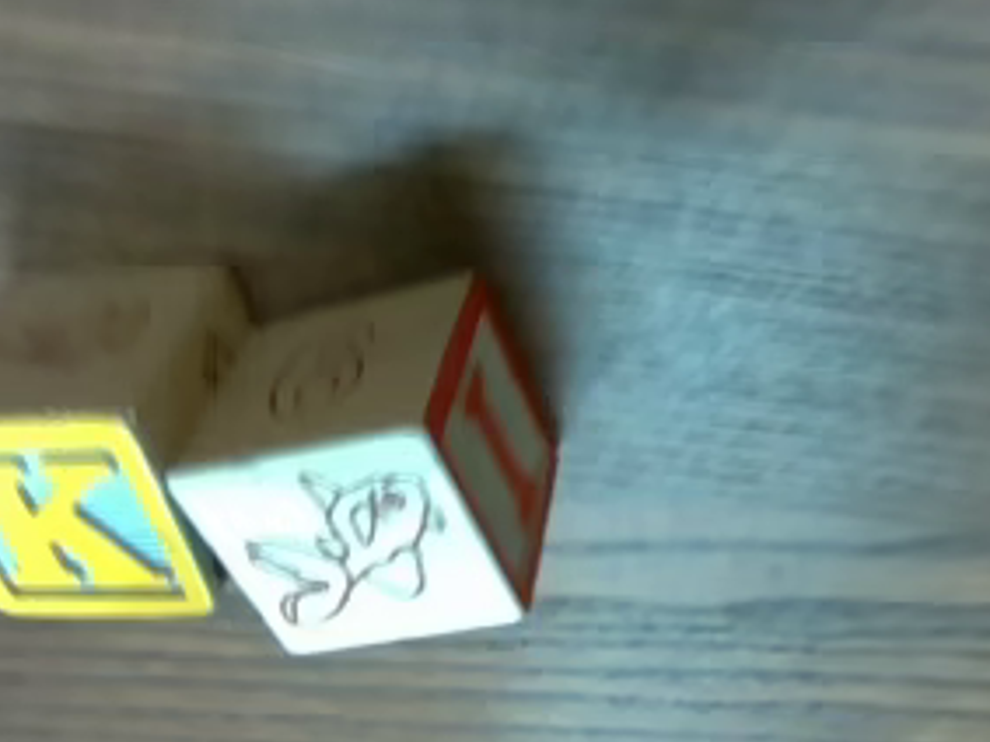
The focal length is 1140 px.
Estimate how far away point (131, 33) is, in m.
0.118
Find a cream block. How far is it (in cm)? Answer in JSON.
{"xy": [54, 484], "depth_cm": 12.0}
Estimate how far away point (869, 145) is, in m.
0.117
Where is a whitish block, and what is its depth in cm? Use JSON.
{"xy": [369, 519], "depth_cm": 11.9}
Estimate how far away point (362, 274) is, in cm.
13.5
